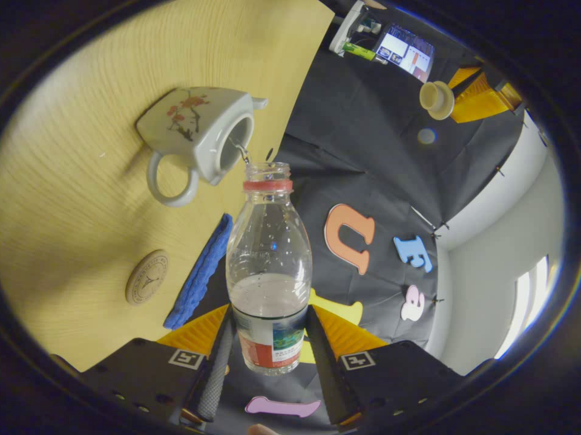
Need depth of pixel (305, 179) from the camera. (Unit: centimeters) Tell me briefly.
Pixel (305, 179) has a depth from the camera of 94.0 centimetres.
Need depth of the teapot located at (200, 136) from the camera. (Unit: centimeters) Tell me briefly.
The teapot located at (200, 136) has a depth from the camera of 6.9 centimetres.
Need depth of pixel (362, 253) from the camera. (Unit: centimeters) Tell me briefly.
Pixel (362, 253) has a depth from the camera of 88.9 centimetres.
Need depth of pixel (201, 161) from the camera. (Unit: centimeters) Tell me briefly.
Pixel (201, 161) has a depth from the camera of 7.8 centimetres.
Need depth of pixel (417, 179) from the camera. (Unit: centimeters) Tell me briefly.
Pixel (417, 179) has a depth from the camera of 92.1 centimetres.
